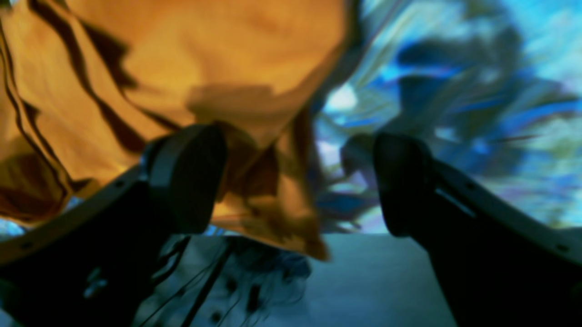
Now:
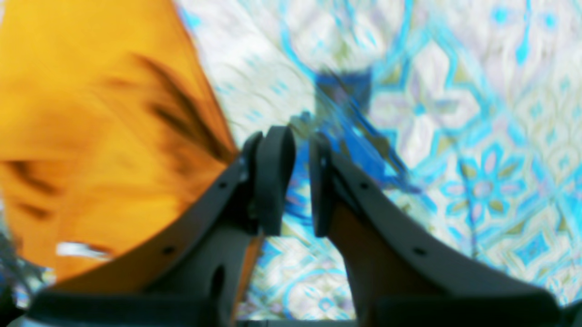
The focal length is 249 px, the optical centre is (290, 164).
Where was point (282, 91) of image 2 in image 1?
out of view
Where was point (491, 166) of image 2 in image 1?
out of view
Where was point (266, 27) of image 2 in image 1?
out of view
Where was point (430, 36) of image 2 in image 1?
out of view
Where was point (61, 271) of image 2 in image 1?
out of view
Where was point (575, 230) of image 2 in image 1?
out of view
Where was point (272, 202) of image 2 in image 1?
on the gripper
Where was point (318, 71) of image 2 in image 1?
out of view
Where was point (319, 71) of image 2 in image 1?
out of view
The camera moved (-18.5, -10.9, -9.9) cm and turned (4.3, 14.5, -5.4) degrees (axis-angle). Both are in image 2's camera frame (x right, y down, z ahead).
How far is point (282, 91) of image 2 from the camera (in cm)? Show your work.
Same point in image 1: out of view, so can't triangulate
Estimated depth ≈ 18.1 cm
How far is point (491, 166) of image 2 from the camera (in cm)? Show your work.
Same point in image 1: out of view, so can't triangulate
Estimated depth ≈ 19.9 cm
